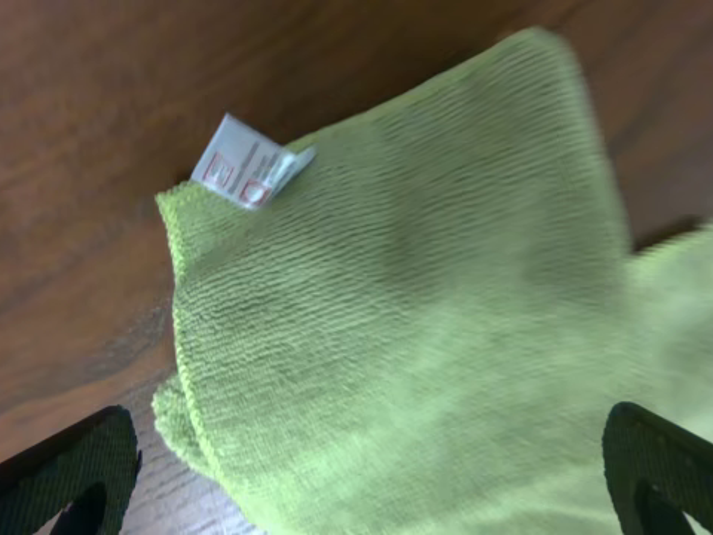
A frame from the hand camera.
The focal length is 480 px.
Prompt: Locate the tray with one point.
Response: I don't see any tray in this image.

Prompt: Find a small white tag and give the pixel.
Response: <245, 161>

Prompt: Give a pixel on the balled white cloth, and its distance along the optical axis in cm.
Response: I don't see a balled white cloth.

